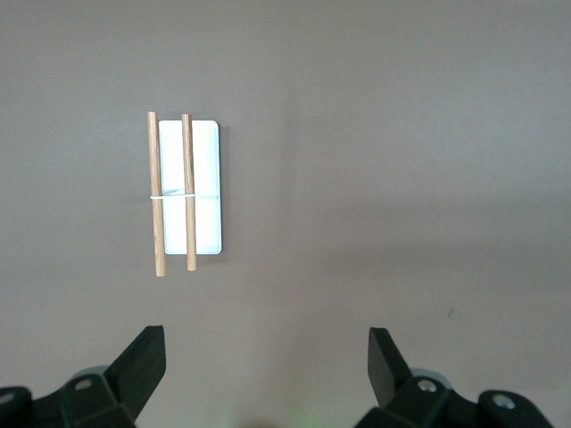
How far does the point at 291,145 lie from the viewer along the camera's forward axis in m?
0.625

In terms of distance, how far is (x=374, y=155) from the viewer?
632 millimetres

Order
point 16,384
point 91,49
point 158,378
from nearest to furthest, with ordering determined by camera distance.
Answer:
point 158,378
point 91,49
point 16,384

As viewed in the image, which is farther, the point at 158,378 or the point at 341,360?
the point at 341,360

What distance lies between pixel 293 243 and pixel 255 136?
0.683 ft

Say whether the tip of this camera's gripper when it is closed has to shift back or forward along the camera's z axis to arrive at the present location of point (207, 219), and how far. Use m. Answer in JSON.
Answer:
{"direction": "forward", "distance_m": 0.467}

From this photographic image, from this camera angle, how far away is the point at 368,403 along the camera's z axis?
707 mm

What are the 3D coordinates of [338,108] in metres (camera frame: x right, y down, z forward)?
(0.090, -0.196, 0.618)

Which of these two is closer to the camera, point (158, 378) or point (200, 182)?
point (158, 378)

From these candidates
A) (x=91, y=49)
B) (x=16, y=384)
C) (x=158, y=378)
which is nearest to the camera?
(x=158, y=378)

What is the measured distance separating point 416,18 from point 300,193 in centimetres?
36.8

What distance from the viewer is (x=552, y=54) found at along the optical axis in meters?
0.615

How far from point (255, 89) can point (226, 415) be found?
25.19 inches

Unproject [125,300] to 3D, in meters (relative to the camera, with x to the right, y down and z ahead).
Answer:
(-0.312, 0.158, 0.659)

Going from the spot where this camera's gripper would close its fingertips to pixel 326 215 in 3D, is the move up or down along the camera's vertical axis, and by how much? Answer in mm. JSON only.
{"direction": "up", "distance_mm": 67}

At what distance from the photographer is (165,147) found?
0.614 m

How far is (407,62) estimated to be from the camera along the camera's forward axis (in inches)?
24.01

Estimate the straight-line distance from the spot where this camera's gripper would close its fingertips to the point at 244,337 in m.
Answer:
0.546

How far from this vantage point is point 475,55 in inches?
24.08

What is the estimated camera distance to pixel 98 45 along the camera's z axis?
0.591m

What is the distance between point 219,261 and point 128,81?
0.358 metres

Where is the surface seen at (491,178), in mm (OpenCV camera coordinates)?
(382, -73, 646)

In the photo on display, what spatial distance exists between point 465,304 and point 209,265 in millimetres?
508

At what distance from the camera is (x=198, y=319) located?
0.669 metres

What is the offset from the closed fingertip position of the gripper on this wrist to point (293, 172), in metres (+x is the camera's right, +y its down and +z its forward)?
(0.021, -0.145, 0.468)

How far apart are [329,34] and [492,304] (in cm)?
60.2

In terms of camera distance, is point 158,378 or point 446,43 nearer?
point 158,378
